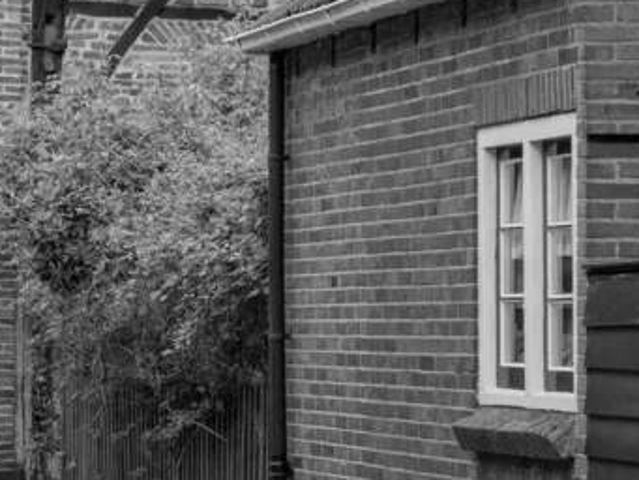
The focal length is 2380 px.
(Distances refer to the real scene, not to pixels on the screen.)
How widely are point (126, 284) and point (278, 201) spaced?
2.08m

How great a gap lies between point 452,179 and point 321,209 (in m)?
1.69

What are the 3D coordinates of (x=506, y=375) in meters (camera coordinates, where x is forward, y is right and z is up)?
(9.51, 0.75, -0.54)

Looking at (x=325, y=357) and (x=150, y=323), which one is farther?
(x=150, y=323)

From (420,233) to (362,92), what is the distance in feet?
3.18

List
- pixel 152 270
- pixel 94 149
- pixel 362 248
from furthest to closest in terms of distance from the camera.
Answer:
pixel 94 149, pixel 152 270, pixel 362 248

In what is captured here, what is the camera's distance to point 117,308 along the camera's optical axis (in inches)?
546

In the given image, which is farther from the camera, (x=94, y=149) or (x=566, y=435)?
(x=94, y=149)

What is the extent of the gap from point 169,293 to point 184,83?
3275mm

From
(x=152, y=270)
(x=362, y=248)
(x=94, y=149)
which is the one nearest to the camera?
(x=362, y=248)

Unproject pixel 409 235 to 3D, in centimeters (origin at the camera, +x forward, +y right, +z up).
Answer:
(1027, 39, 2)

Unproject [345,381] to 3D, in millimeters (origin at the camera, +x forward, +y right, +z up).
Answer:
(11133, 123, -662)

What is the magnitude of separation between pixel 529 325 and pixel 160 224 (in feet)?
14.5

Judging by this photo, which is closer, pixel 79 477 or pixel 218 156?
pixel 218 156

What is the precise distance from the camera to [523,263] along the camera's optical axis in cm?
929

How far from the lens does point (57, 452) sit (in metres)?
17.0

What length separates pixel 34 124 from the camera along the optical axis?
1656 cm

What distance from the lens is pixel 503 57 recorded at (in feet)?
30.4

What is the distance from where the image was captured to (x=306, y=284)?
11649mm

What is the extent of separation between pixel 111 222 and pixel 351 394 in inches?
175

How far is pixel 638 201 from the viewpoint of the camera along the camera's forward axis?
845 cm

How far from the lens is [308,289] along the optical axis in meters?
11.6

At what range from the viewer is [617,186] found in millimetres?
8443
